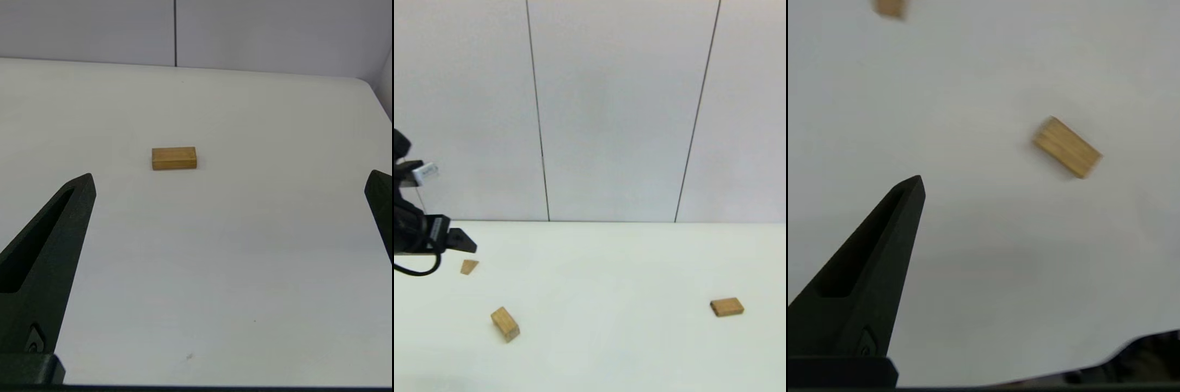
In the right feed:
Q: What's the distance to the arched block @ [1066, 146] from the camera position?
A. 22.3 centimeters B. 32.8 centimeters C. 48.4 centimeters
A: B
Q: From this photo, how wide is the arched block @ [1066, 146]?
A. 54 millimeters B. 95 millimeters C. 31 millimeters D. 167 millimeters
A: C
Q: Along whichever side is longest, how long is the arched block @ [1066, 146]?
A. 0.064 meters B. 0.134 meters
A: A
